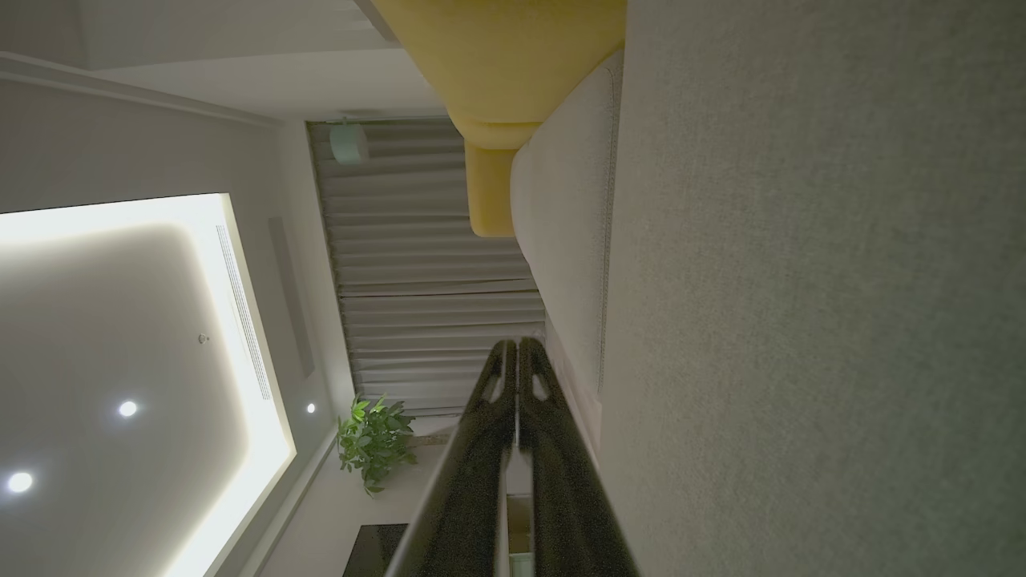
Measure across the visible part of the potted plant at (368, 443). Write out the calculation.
Actual size ≈ 69.0 cm
Opposite edges: (341, 466), (404, 415)
Size in the image = √((404 - 341)² + (466 - 415)²) = 81 px
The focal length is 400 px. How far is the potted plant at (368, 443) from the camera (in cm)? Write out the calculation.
Distance = focal length · actual size / size in the image = 400 · 69.0 / 81 = 340.7 cm
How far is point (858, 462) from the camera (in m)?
0.12
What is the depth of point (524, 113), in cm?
121.0
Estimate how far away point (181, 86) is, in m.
1.91
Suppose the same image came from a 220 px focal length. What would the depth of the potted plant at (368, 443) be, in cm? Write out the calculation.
Distance = focal length · actual size / size in the image = 220 · 69.0 / 81 = 187.4 cm
